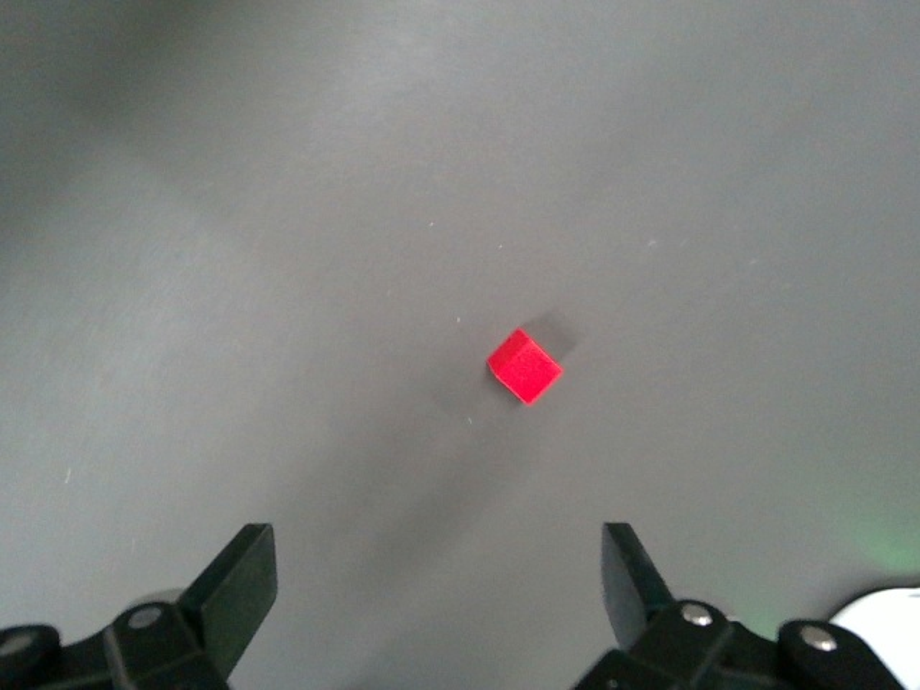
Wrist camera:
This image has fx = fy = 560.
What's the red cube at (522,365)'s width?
4.4 cm
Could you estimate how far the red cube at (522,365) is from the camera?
38.3 cm
